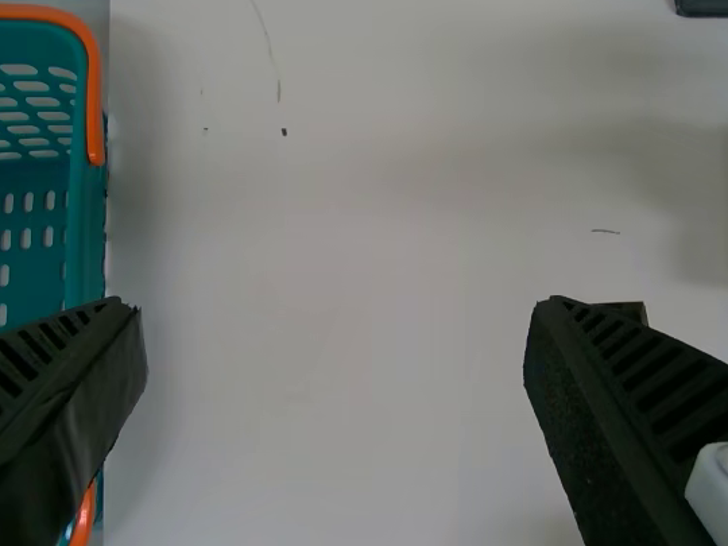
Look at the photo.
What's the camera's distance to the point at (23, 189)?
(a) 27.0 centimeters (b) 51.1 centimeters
(b) 51.1 centimeters
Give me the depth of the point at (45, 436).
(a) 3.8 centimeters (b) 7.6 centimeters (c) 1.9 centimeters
(b) 7.6 centimeters
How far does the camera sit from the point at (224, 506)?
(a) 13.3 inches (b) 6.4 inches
(a) 13.3 inches
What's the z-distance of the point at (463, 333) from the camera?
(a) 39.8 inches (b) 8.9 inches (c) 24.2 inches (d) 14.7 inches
(d) 14.7 inches
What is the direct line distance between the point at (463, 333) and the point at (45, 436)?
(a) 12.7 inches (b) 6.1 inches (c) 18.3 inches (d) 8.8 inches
(a) 12.7 inches
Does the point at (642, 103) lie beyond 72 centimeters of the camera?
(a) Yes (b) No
(b) No
